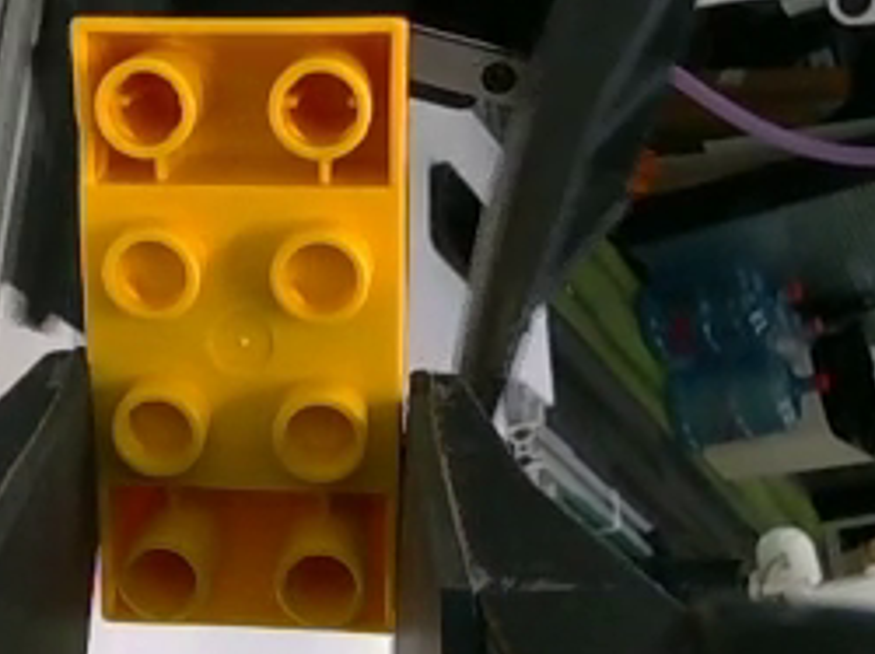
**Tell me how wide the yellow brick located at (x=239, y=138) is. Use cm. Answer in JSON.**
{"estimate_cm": 3.1}

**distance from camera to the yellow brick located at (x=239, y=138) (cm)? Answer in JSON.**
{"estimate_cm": 13.3}

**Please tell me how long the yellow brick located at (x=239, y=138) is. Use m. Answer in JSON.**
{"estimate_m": 0.061}

